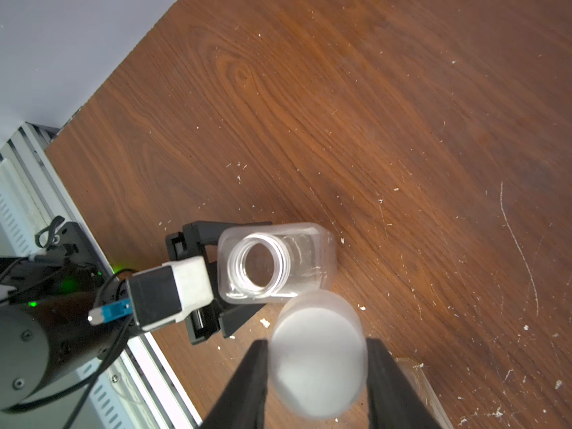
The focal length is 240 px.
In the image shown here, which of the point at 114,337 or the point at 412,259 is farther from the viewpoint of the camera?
the point at 412,259

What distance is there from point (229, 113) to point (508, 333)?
43.5cm

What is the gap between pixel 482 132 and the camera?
27.8 centimetres

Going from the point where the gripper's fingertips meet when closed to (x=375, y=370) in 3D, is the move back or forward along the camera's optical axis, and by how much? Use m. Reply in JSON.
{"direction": "back", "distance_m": 0.018}

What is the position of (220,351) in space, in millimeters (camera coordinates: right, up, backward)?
(-84, -167, -321)

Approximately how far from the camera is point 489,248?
261mm

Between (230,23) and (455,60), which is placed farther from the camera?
(230,23)

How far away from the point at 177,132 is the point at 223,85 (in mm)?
95

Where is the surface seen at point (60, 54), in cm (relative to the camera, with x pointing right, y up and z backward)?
(-34.9, 23.3, -41.1)

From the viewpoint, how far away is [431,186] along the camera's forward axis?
28.4 cm

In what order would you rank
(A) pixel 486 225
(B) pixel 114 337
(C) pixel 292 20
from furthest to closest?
1. (C) pixel 292 20
2. (A) pixel 486 225
3. (B) pixel 114 337

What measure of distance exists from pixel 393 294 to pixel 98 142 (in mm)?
487

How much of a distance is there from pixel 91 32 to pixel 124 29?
4.6 cm

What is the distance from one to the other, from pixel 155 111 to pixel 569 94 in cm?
55.9

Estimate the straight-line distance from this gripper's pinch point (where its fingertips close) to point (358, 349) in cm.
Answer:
2.0

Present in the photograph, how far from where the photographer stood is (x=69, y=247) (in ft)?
1.268

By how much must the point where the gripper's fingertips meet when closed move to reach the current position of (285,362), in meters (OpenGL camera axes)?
(-0.009, 0.001, 0.007)

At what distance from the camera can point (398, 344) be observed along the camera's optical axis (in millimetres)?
272

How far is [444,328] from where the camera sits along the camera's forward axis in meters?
0.262

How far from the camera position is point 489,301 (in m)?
0.254

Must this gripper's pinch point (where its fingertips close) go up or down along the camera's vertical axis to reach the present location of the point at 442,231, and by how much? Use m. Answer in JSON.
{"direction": "up", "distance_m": 0.032}

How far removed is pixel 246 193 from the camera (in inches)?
13.36

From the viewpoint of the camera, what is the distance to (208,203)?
1.151ft

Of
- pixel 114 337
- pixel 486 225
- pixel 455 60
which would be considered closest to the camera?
pixel 114 337

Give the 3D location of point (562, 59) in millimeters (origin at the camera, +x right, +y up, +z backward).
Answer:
(343, 180, -268)

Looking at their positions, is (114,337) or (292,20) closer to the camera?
(114,337)

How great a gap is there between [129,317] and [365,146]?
11.56 inches
